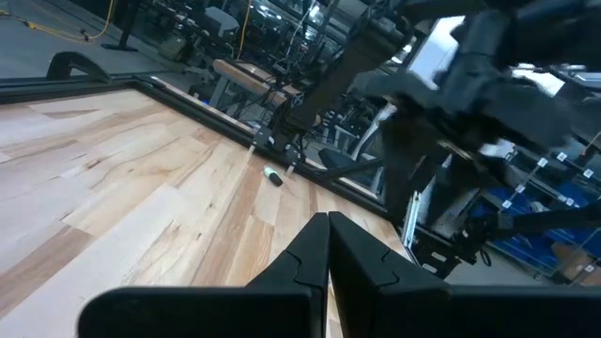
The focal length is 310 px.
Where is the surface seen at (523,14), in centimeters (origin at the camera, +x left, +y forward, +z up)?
(-17.2, 23.4, 12.3)

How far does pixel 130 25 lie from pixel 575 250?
20.992ft

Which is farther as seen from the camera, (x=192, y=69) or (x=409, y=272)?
(x=192, y=69)

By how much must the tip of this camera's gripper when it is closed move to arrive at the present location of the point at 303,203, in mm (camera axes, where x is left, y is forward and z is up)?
(8, 518, -46)

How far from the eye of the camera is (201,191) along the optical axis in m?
0.466

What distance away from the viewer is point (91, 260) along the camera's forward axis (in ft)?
0.886

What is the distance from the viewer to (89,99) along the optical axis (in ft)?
1.757

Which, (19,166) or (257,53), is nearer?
(19,166)

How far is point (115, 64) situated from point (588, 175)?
17.995 ft

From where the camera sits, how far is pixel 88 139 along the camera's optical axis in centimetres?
43.1

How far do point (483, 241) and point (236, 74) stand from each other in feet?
5.749

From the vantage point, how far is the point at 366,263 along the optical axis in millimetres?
68

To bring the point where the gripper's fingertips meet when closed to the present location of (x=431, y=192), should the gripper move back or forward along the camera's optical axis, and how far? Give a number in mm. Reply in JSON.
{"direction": "forward", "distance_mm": 194}

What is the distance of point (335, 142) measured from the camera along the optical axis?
2838mm

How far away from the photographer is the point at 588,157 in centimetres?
338.7

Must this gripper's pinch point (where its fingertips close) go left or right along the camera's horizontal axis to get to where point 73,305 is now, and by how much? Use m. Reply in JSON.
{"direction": "left", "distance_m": 0.186}

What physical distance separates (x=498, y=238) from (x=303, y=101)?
1.970 ft

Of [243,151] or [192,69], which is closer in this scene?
[243,151]

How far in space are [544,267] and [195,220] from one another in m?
4.703

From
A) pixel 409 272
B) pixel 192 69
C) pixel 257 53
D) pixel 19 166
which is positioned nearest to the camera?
pixel 409 272

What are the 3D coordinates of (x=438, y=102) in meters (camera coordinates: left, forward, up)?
(-0.116, 0.260, 0.059)

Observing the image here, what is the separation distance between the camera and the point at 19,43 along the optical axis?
2773 mm

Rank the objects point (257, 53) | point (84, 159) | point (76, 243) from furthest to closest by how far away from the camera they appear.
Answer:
point (257, 53) > point (84, 159) > point (76, 243)

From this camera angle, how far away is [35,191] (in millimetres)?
305

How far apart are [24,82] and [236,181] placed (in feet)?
1.157

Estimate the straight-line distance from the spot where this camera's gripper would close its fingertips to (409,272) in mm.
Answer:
48

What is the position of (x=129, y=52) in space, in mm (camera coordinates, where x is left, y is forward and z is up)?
(2353, 4084, 1625)
